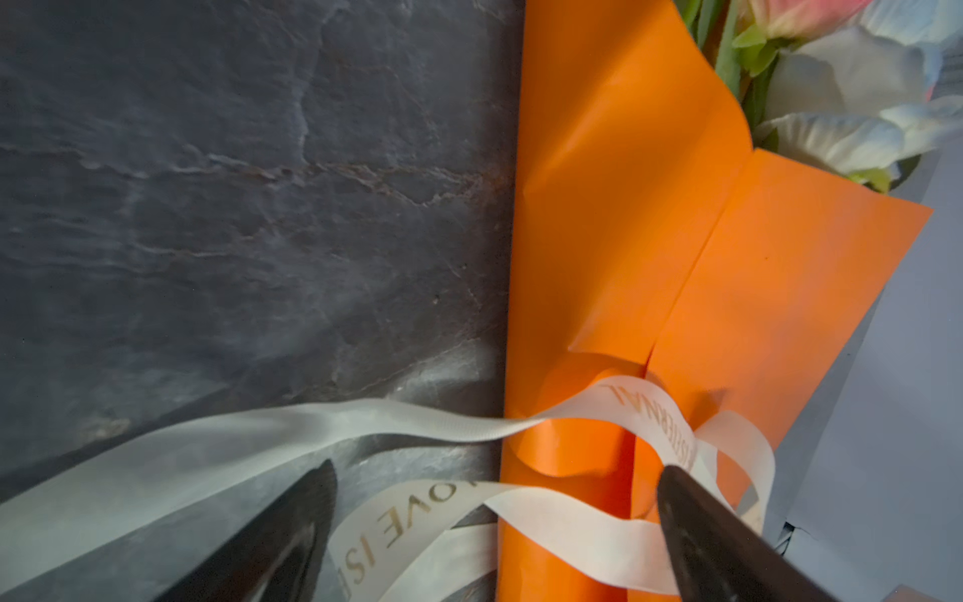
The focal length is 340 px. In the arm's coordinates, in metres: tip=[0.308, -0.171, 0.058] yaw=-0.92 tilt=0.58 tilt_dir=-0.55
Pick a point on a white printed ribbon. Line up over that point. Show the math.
White printed ribbon: at (399, 553)
Going straight down, the gripper lands at: (424, 411)
Offset right in the picture ≈ -0.020 m
Offset up in the picture ≈ -0.025 m
Picture right, in the arm's axes = (cos(yaw), sin(yaw)) = (cos(-0.92), sin(-0.92)) = (0.606, -0.796)
Picture up, in the arm's axes = (-sin(yaw), cos(yaw)) = (0.796, 0.606)
Move = offset right · picture right + offset up · picture up = -0.020 · (0.606, -0.796) + (-0.025) · (0.796, 0.606) = (-0.032, 0.001) m
New position = tip + move = (0.308, -0.171) + (-0.032, 0.001) = (0.276, -0.170) m
Distance to move = √((-0.032)² + 0.001²) = 0.032 m
Lined up to begin with (within 0.02 m)? 0.032 ≥ 0.02, so no
